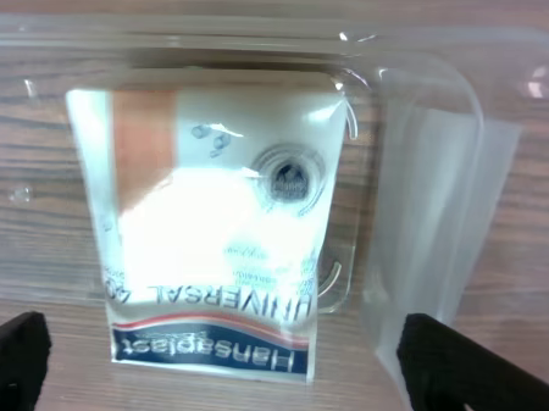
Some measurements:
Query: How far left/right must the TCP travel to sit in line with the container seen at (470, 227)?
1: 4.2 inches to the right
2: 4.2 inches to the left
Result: 1
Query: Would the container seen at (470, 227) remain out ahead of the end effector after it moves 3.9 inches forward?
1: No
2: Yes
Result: 1
